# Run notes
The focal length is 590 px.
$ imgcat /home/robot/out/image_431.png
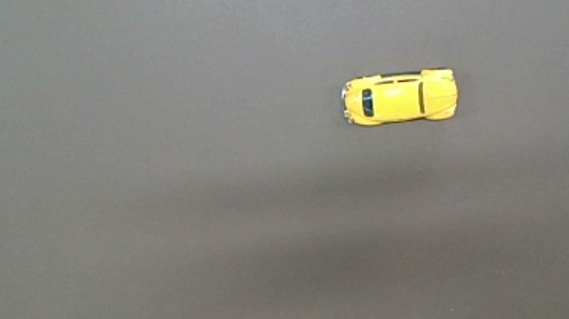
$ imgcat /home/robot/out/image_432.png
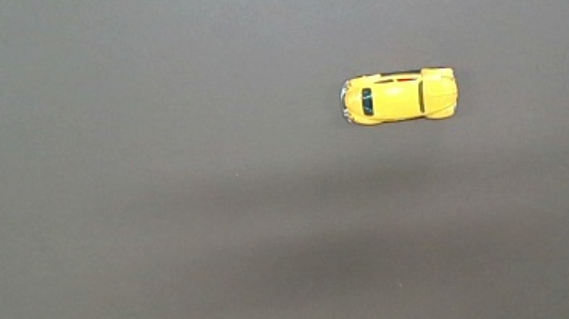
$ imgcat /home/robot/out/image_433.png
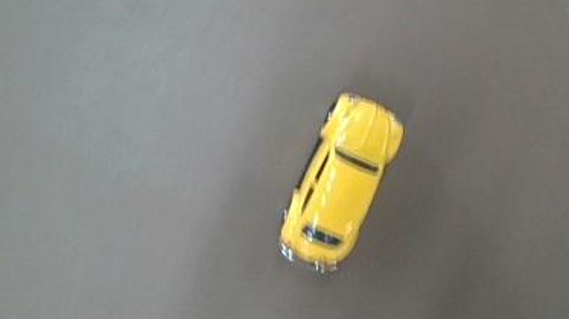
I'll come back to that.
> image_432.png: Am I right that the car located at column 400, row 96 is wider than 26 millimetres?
Yes
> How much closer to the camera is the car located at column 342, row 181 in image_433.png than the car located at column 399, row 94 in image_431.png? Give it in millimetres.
193 millimetres
